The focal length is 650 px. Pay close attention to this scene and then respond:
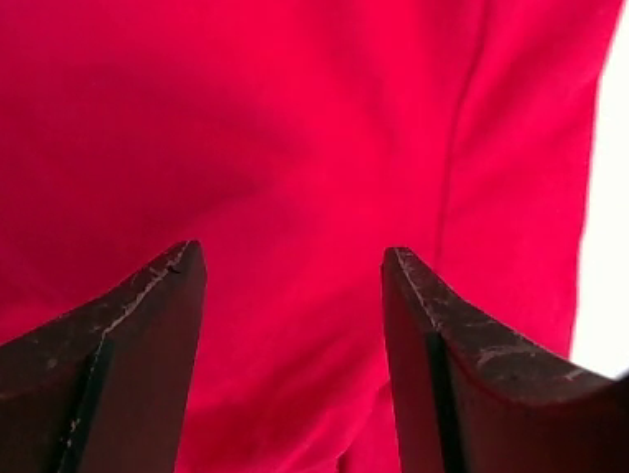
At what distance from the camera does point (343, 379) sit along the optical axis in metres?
0.210

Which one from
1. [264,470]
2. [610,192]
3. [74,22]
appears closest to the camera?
[74,22]

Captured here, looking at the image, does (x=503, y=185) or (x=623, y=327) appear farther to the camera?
(x=623, y=327)

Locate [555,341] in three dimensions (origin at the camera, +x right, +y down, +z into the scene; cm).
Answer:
(9.5, 4.1, 25.8)

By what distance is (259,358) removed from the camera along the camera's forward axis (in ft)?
0.657

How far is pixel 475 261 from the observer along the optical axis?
0.227 meters

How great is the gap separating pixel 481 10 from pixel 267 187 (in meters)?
0.084

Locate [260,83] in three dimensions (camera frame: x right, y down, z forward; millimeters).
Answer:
(-14, -40, 165)

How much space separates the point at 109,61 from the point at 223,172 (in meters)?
0.040

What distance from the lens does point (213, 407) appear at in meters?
0.199

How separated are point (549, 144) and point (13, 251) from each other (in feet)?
0.567

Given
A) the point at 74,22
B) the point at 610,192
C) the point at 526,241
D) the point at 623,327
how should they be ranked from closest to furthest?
the point at 74,22
the point at 526,241
the point at 610,192
the point at 623,327

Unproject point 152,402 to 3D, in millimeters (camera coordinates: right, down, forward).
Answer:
(-27, 28, 110)

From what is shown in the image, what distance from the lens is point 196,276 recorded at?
0.491ft

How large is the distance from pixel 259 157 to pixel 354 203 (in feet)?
0.126

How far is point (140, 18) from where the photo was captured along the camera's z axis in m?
0.146

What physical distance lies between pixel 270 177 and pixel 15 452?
0.123m

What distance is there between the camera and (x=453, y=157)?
0.207 meters

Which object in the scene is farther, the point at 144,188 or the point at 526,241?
the point at 526,241

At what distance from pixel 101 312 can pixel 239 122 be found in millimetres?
78

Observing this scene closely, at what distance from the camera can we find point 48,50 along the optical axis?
14.4cm

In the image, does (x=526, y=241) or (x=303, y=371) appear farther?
(x=526, y=241)

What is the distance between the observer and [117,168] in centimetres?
15.9
